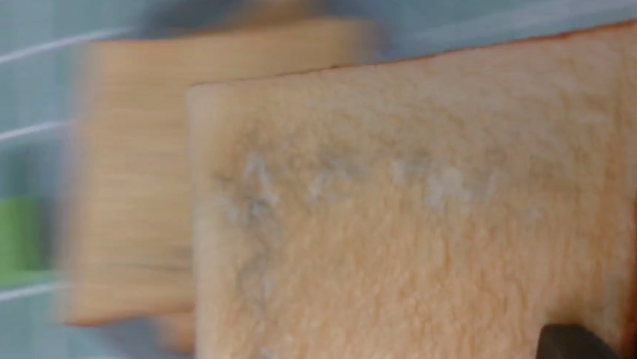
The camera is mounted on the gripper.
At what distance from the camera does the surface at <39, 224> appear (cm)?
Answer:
32.1
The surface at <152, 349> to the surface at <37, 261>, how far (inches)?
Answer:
2.8
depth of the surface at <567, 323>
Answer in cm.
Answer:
11.3
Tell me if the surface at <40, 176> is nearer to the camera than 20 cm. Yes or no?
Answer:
no
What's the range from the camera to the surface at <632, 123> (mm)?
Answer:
107
